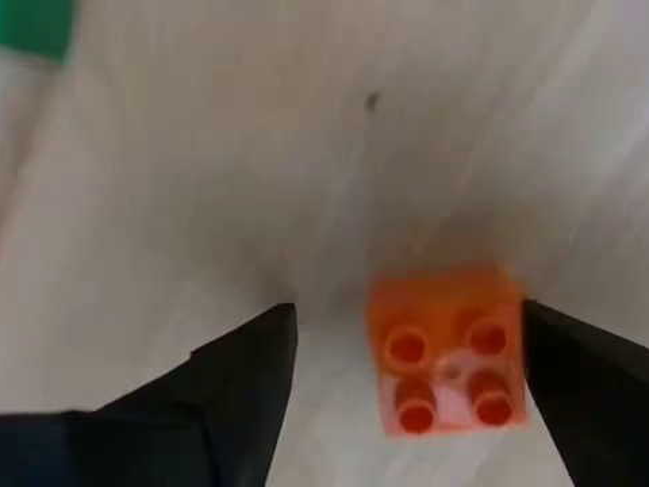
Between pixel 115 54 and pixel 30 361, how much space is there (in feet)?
0.273

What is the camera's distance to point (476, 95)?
89mm

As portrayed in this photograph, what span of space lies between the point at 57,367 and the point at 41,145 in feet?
0.190

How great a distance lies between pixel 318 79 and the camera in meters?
0.093

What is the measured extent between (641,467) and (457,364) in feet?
0.108

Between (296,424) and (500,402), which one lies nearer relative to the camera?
(500,402)

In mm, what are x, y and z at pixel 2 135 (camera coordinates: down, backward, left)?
(-25, -108, 74)

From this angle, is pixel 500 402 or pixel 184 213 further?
pixel 184 213

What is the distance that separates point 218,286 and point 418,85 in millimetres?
65

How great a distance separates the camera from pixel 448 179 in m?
0.094

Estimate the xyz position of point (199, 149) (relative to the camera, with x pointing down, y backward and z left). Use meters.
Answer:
(-0.021, -0.101, 0.028)

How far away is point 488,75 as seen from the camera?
0.087 meters

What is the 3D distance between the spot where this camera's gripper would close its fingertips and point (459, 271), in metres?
0.019

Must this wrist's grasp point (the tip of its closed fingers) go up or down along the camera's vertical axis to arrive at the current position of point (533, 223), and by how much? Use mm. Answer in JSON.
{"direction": "up", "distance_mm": 23}

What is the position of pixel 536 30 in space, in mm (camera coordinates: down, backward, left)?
(-43, -84, -43)

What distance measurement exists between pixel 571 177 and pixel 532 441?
0.219 ft

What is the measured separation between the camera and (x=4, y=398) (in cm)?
12.7

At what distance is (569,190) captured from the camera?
9.0 centimetres

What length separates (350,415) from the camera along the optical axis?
4.41 inches

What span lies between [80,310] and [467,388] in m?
0.096

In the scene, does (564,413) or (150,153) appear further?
(150,153)

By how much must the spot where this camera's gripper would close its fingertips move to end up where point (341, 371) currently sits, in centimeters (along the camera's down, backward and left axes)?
(1.3, -0.1, 1.6)

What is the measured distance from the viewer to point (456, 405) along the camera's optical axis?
85mm

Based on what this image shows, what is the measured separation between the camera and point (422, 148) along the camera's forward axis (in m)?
0.093

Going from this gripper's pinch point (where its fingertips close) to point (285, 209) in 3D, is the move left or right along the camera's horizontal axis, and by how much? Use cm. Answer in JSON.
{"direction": "left", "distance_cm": 2.9}
